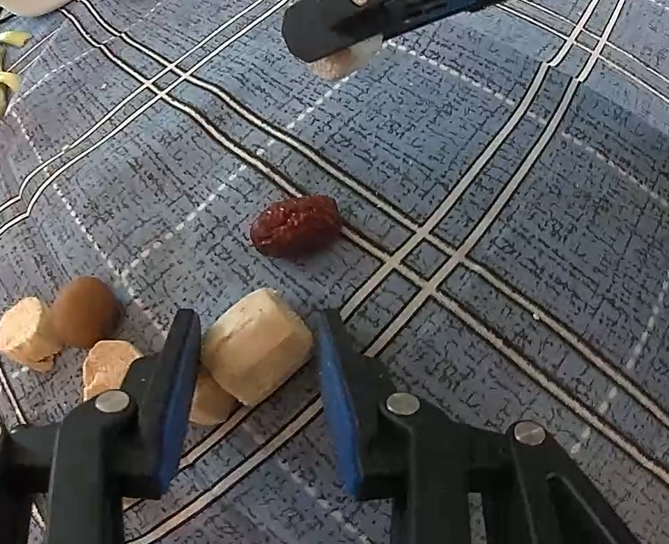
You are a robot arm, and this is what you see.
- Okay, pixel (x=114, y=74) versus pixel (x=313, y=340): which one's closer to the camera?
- Pixel (x=313, y=340).
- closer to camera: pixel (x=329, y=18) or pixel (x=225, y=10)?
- Pixel (x=329, y=18).
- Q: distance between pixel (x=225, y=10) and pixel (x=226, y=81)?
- 6.6 cm.
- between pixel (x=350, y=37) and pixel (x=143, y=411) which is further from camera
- Pixel (x=350, y=37).
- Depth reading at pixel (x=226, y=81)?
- 17.9 cm.
